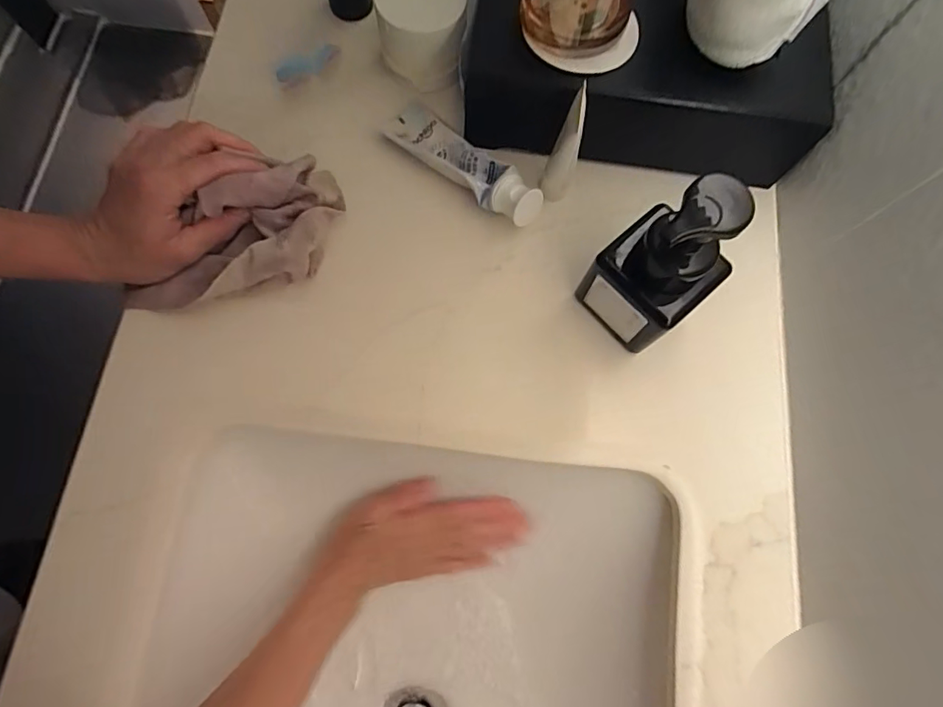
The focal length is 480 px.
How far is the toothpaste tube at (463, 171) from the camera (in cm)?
37.9
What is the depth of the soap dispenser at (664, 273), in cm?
30.7
